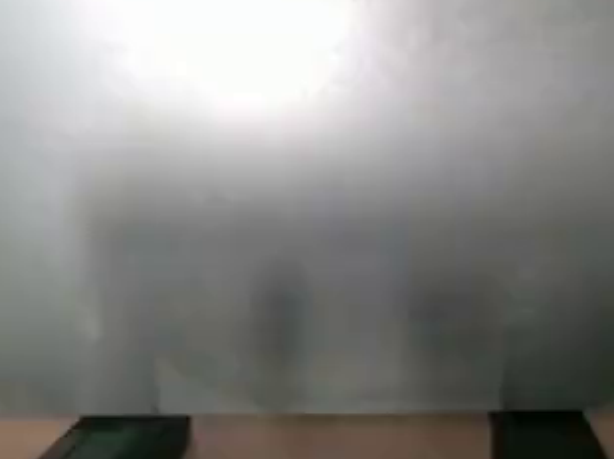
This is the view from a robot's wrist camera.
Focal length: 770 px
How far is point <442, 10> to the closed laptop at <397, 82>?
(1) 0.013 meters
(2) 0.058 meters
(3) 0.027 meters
(1) 0.013 meters
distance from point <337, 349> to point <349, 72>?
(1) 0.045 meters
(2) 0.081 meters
(1) 0.045 meters
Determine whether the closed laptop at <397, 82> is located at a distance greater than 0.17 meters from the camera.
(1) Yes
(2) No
(2) No
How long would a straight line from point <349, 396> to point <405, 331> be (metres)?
0.015 meters
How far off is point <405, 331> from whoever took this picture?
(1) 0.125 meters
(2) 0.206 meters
(1) 0.125 meters
